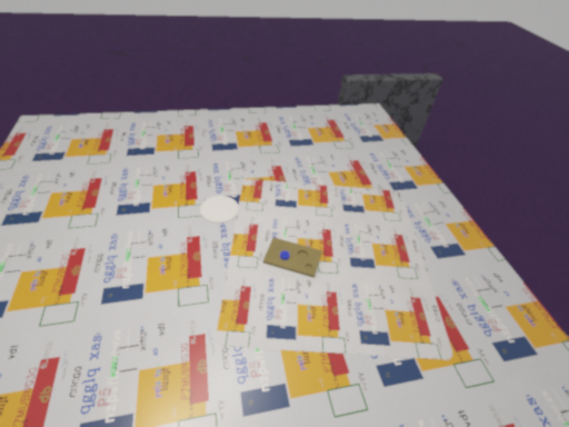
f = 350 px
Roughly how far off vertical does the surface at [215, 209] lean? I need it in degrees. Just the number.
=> 90
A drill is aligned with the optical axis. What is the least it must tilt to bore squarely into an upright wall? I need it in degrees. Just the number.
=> 45
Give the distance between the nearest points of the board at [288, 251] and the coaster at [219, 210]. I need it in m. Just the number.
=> 0.108
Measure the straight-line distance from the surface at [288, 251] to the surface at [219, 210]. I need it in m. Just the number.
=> 0.197
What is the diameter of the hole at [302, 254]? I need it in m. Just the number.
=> 0.022
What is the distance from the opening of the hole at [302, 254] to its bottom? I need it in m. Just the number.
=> 0.005
